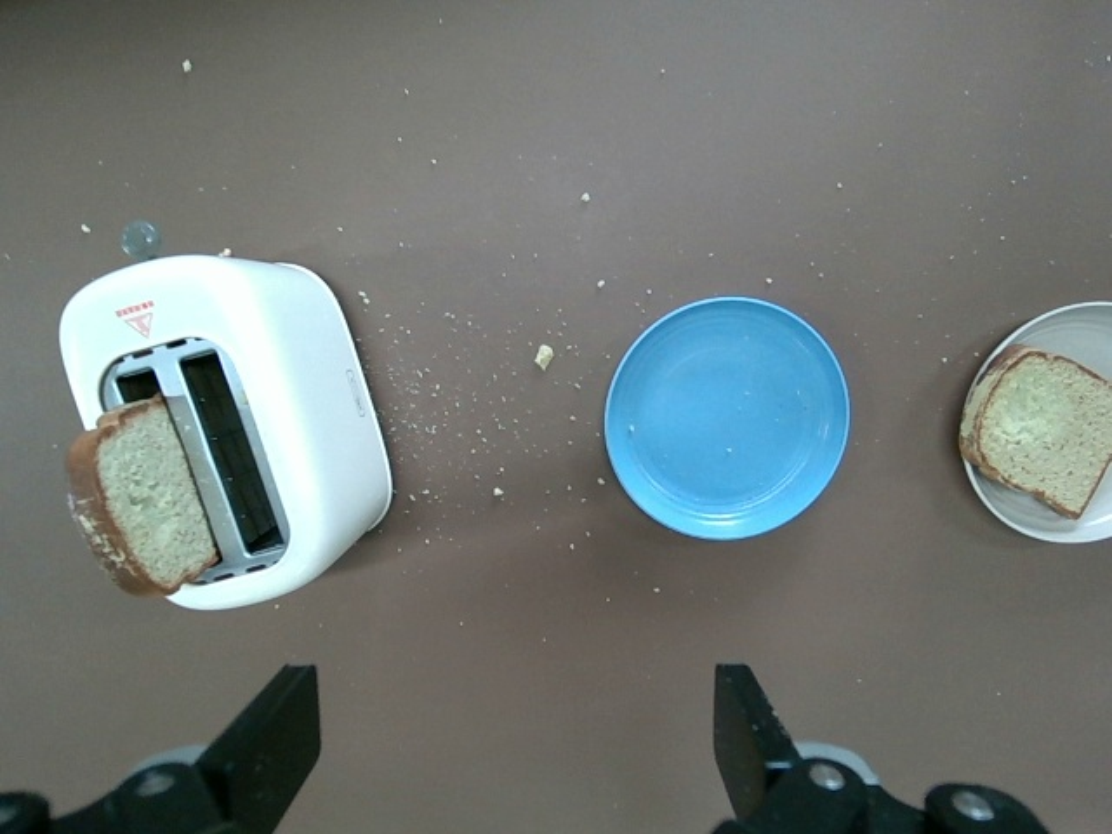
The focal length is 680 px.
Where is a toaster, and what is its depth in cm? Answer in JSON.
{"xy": [245, 346], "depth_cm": 40.2}
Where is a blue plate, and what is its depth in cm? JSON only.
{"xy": [727, 403], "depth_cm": 55.7}
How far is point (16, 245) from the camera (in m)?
0.549
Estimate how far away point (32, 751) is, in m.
0.620
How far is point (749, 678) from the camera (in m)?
0.138
